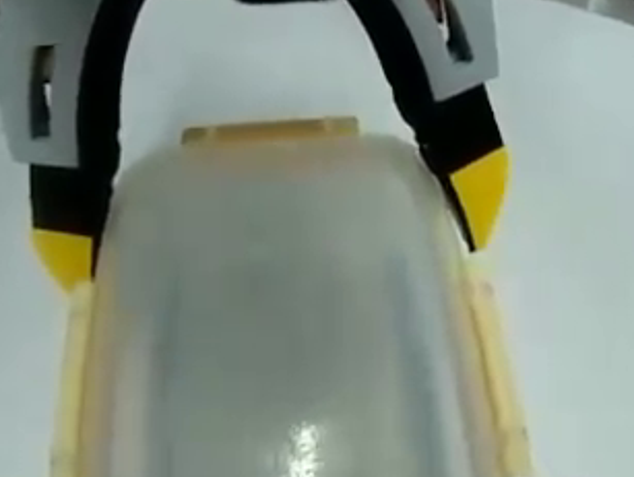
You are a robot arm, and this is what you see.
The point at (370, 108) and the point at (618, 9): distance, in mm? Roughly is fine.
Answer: 3829
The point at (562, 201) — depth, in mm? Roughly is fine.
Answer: 241
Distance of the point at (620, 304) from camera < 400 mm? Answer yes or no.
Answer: Yes.
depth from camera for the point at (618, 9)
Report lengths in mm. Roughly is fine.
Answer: 2581
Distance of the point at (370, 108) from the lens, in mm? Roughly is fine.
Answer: 280
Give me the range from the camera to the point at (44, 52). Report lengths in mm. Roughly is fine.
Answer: 87
